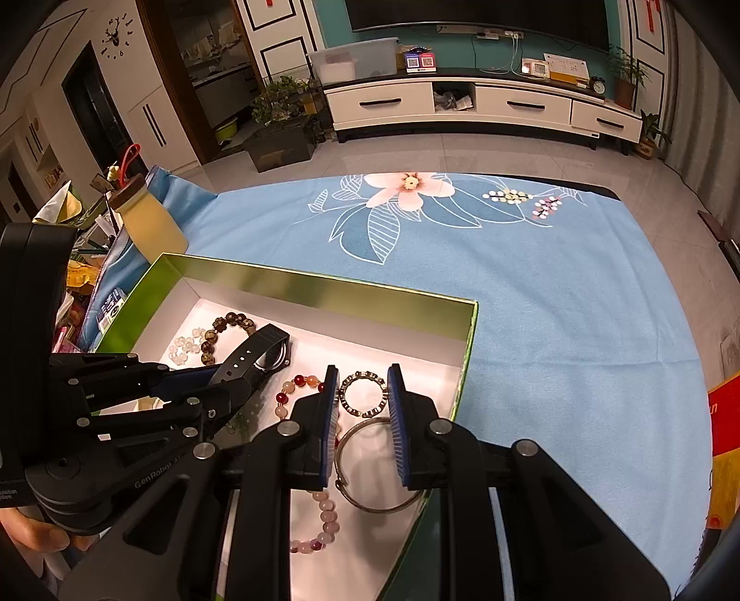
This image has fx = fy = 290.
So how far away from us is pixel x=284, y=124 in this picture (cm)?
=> Along the camera's viewing axis, pixel x=284, y=124 is 146.1 centimetres out.
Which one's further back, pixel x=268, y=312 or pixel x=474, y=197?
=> Of pixel x=268, y=312 and pixel x=474, y=197, the more remote from the camera is pixel x=474, y=197.
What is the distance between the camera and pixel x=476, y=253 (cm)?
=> Pixel x=476, y=253 sits 24.2 centimetres from the camera.
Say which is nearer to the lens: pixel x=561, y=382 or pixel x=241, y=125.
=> Of pixel x=561, y=382 and pixel x=241, y=125, the lower depth value goes to pixel x=561, y=382.
